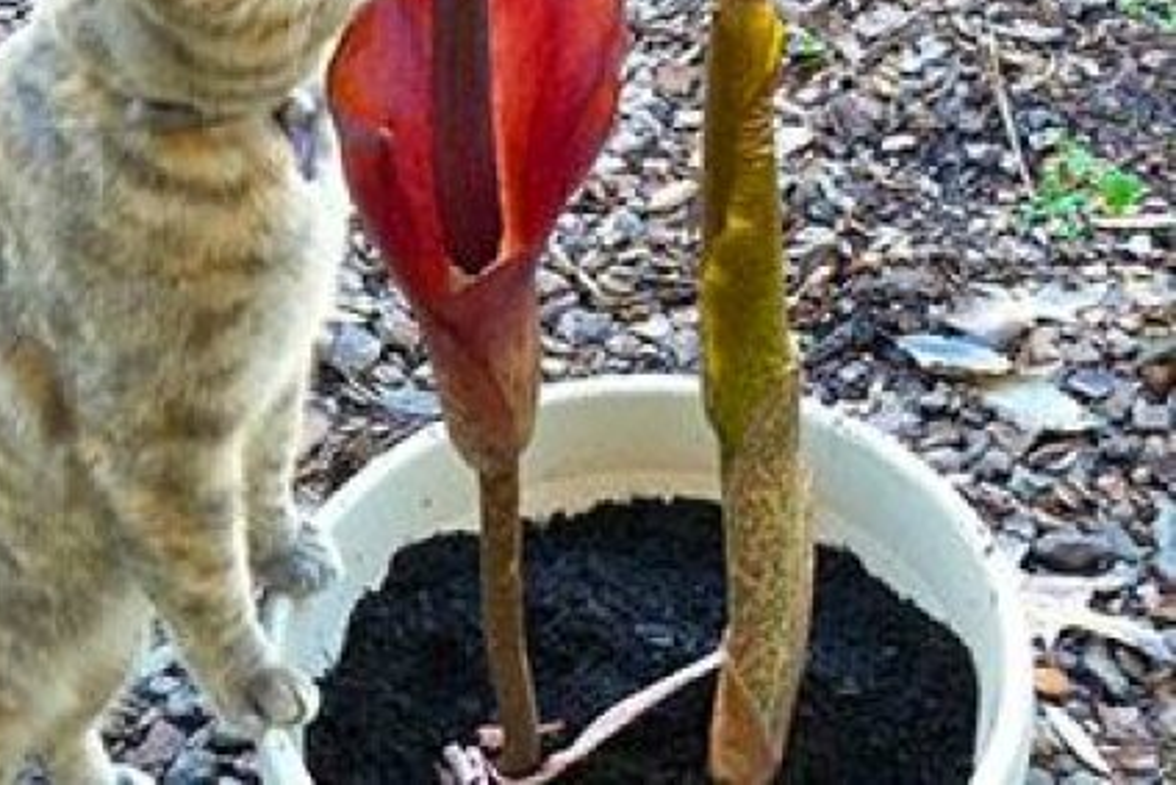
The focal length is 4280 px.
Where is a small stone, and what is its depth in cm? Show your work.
Pixel: (1074, 550)
Opposite edges: (1033, 547), (1113, 550)
Size in pixels = sqrt((1113 - 1033)^2 + (550 - 547)^2) = 80 px
True size: about 3.7 cm
Depth = focal length * true size / size in pixels = 4280 * 3.7 / 80 = 197.9 cm
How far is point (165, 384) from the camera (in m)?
1.64
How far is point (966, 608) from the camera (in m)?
1.73
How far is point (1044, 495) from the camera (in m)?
2.00
